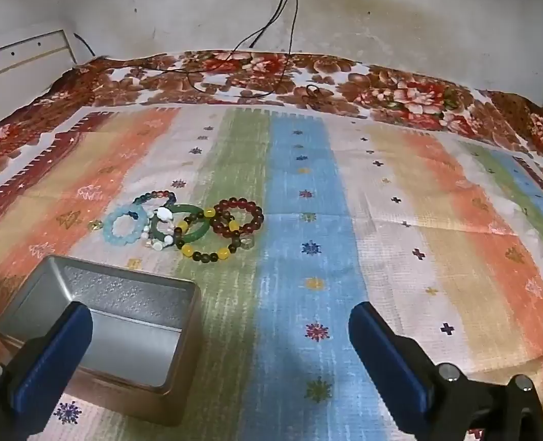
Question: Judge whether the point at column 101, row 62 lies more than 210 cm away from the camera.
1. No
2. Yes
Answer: 1

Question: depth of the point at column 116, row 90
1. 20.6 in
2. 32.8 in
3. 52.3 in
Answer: 2

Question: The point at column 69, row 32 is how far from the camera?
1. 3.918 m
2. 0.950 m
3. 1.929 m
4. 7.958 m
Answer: 2

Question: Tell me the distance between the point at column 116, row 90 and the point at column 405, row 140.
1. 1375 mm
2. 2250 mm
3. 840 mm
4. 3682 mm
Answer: 3

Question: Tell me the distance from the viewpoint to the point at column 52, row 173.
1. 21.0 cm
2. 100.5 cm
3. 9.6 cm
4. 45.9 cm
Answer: 4

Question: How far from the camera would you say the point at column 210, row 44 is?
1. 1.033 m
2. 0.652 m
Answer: 1

